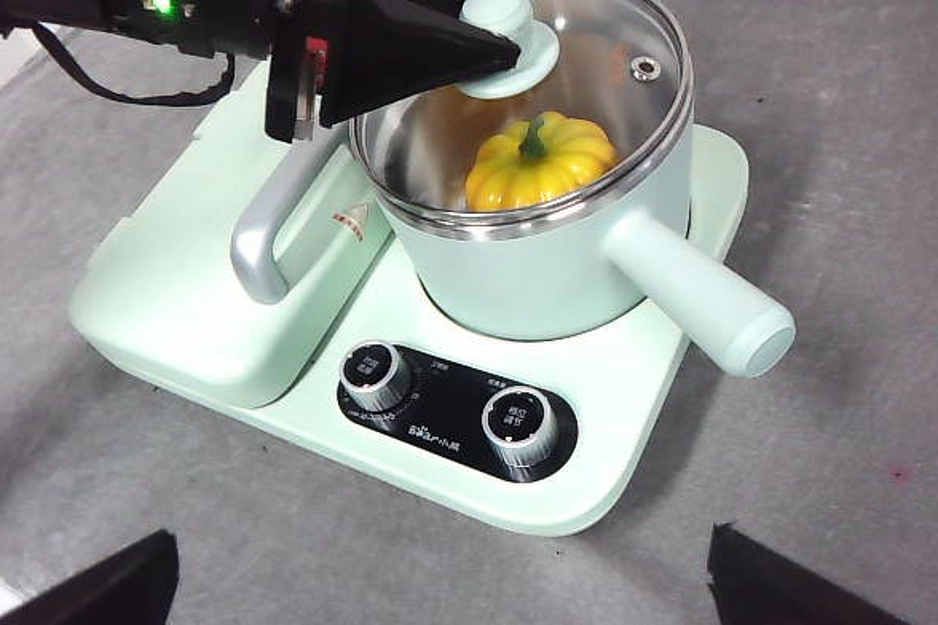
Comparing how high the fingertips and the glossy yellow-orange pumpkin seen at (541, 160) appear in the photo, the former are lower.
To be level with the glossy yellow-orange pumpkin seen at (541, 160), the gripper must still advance 10.7 in.
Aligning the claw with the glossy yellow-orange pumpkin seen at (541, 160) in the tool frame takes 1.9 in to the right and 1.8 in up.
